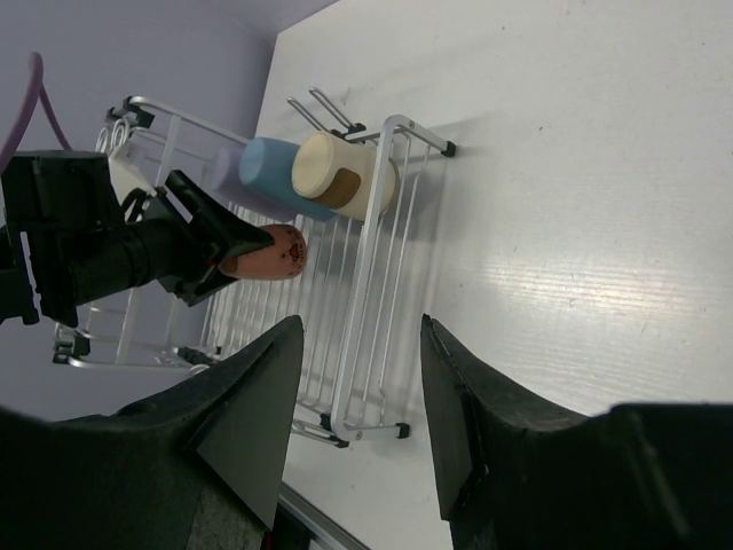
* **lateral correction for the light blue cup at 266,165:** 10.5 cm left
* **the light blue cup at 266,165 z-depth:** 44.4 cm
